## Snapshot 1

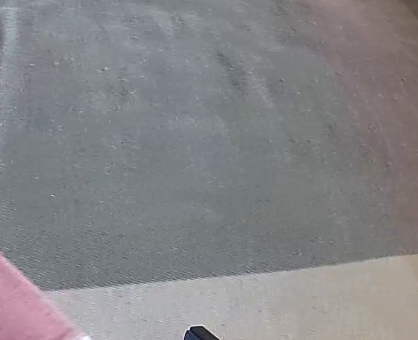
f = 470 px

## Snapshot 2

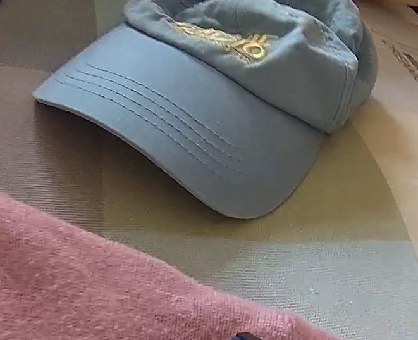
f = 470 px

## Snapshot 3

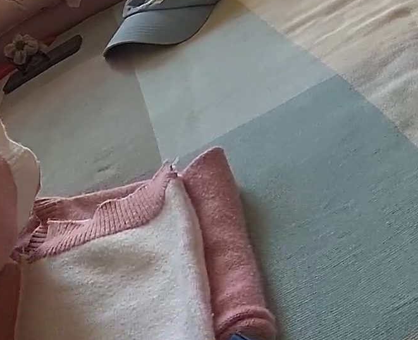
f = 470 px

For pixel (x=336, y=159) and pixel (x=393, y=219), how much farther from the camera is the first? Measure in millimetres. 59 millimeters
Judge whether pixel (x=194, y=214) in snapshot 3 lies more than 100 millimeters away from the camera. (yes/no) yes
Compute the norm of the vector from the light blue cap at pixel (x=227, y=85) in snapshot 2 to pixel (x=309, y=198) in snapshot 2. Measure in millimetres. 74 millimeters
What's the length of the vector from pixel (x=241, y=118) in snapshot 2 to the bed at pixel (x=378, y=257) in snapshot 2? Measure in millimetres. 101 millimeters
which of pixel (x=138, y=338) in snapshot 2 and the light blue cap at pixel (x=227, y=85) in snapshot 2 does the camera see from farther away the light blue cap at pixel (x=227, y=85) in snapshot 2
